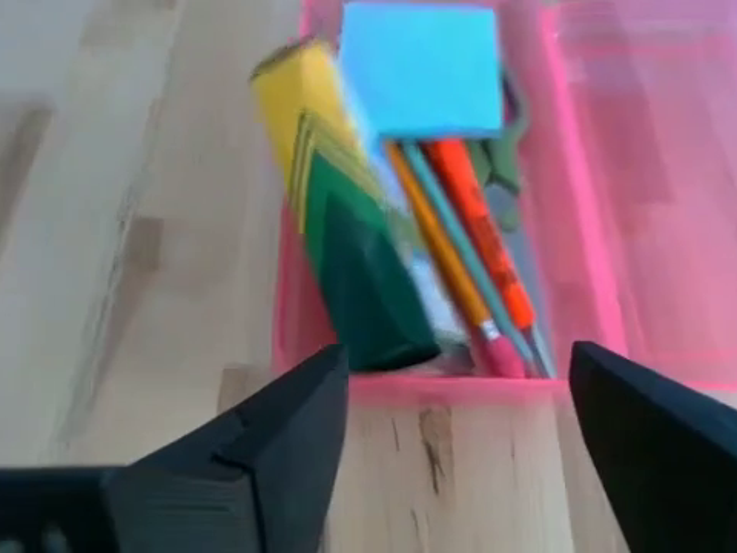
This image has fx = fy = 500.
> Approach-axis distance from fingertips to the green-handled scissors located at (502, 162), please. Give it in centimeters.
approx. 15.2 centimeters
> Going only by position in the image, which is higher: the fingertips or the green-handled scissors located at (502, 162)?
the green-handled scissors located at (502, 162)
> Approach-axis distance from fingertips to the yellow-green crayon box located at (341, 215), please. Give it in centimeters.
approx. 3.9 centimeters
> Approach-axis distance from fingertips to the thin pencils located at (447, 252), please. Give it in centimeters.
approx. 11.2 centimeters
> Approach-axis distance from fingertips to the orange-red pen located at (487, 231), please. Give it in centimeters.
approx. 12.2 centimeters
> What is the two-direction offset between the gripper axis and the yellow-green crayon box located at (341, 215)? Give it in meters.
left 0.031 meters and up 0.023 meters
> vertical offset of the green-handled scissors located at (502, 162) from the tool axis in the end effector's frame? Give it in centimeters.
up 2.3 centimeters
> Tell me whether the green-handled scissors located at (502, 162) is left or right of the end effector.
right
